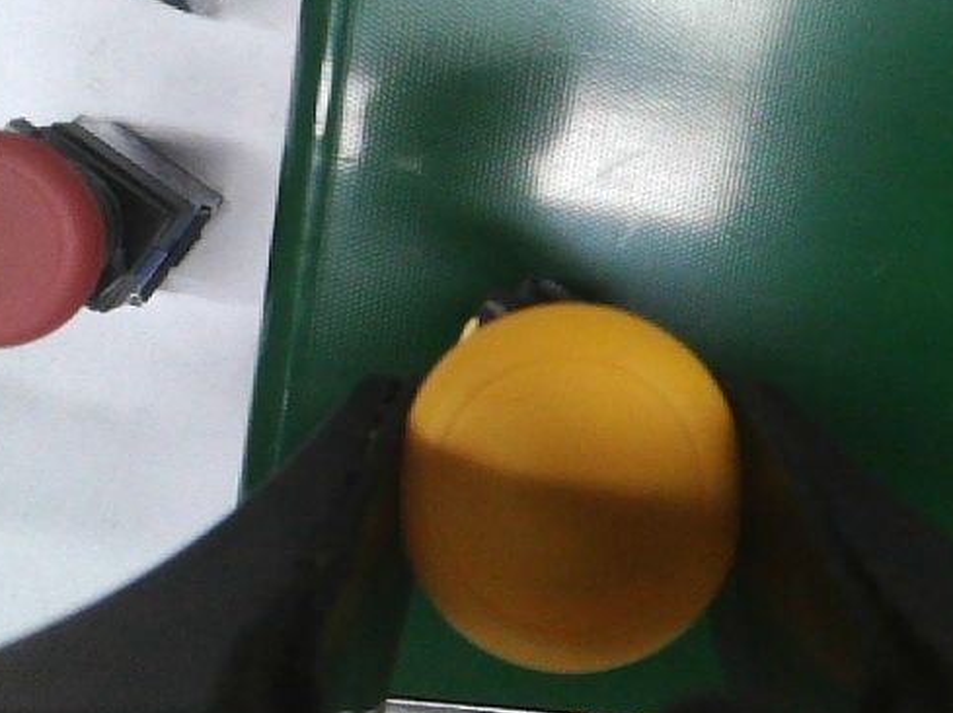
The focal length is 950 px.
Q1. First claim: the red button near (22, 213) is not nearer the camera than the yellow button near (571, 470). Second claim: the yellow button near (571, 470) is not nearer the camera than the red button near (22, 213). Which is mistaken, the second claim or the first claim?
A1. The second claim.

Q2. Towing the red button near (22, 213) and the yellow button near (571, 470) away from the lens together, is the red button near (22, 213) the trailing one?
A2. No.

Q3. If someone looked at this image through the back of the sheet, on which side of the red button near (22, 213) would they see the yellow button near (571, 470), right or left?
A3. Left.

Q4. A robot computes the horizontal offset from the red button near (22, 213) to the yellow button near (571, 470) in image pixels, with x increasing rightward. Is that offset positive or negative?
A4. Positive.

